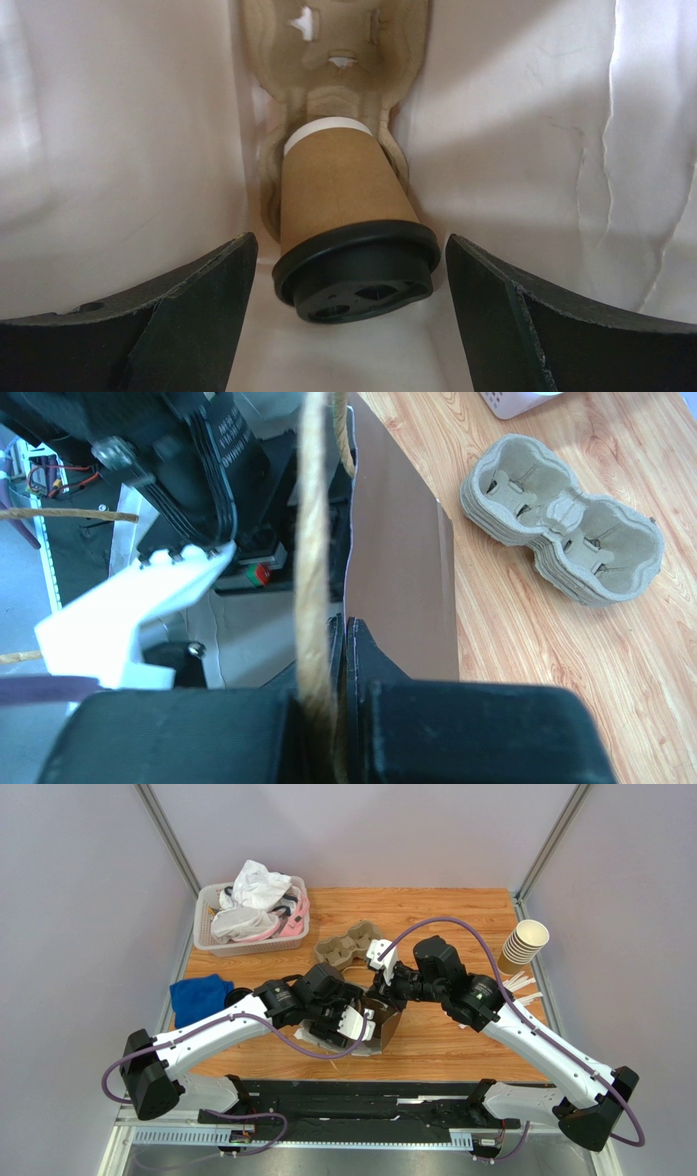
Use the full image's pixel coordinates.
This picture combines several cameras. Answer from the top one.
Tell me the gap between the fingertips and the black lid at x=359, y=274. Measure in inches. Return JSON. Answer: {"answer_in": 1.2}
